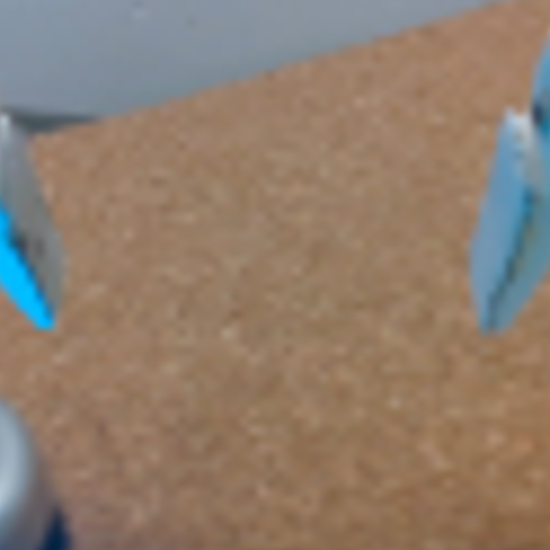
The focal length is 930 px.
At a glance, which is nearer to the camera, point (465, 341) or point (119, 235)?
point (465, 341)

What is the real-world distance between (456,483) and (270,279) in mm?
104

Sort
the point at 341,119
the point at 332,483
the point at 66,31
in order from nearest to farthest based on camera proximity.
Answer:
the point at 332,483
the point at 341,119
the point at 66,31

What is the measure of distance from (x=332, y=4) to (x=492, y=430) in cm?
37.7

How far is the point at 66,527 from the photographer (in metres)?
0.25

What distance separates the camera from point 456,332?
29.1 centimetres

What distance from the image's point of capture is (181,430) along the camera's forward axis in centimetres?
27.3

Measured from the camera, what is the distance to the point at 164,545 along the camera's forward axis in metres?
0.24

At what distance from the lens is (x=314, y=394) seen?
0.28 m

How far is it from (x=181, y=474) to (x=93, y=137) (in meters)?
0.19

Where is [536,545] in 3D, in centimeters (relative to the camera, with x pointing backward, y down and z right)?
(-23.1, 6.7, 6.5)

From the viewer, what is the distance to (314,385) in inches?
11.03

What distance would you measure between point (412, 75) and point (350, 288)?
0.15 meters

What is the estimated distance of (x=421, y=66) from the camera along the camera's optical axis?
42.4 centimetres

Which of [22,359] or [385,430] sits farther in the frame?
[22,359]

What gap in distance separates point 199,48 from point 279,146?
247mm

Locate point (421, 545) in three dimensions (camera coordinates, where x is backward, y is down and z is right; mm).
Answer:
(-234, 68, 37)

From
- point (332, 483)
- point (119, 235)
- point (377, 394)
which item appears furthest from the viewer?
point (119, 235)

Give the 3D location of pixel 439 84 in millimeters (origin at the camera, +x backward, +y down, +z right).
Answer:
(-410, -84, 72)

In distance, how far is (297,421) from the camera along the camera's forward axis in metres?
0.27

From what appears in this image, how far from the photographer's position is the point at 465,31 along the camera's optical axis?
1.467 ft

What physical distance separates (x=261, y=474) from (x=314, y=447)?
0.66 inches
